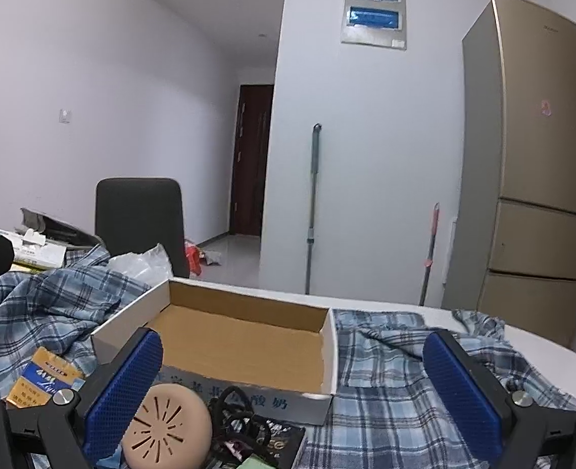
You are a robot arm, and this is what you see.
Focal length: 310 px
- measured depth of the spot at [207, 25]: 2.61 metres
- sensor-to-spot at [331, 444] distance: 0.22 metres
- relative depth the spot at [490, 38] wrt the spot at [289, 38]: -0.56 metres
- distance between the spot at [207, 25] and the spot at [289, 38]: 1.89 metres
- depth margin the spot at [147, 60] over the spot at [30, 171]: 0.83 metres
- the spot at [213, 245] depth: 3.83 metres
